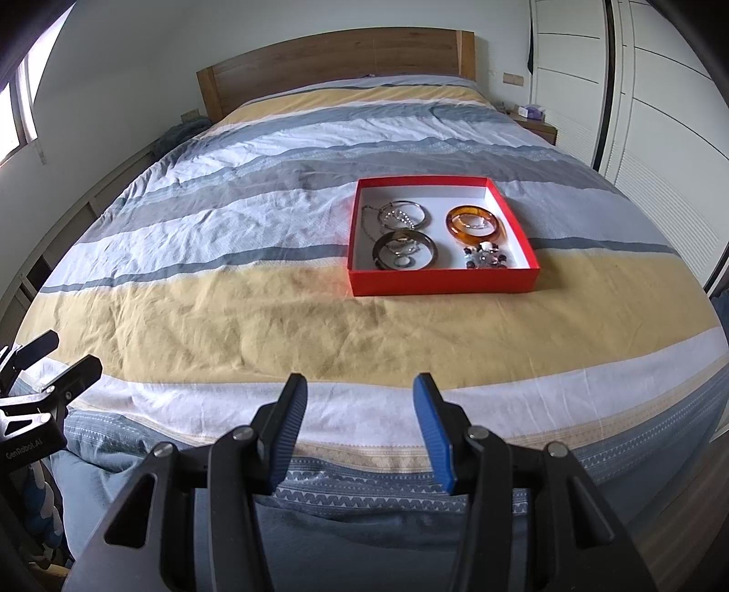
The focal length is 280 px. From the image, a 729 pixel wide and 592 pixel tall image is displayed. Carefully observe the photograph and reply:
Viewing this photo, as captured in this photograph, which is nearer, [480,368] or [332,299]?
[480,368]

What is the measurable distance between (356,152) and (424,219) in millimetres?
334

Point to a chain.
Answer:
(403, 215)

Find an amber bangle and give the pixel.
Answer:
[475,222]

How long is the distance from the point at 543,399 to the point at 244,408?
0.256 metres

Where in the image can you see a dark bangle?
(404, 249)

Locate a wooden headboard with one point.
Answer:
(337, 59)

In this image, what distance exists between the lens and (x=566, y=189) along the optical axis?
416 millimetres

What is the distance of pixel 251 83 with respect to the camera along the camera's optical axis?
132.6 cm

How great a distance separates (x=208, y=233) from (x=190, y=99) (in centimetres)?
196.2

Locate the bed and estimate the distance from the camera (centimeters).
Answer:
(228,292), 31.2 centimeters

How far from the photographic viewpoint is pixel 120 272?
39.6 cm

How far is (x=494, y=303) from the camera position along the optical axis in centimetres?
26.7

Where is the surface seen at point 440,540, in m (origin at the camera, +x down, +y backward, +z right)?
(0.159, -0.134, 0.054)

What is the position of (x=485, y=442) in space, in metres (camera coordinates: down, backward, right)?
(0.040, -0.070, 0.037)

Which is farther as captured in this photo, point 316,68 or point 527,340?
point 316,68

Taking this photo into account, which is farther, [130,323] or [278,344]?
[130,323]

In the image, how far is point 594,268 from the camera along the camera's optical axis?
28.0 cm

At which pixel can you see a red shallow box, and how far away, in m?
[442, 281], 0.270 m

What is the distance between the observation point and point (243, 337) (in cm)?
26.8

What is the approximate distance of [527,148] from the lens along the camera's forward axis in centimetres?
58.0

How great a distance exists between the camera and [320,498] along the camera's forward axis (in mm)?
158

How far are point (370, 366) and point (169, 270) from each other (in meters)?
0.354
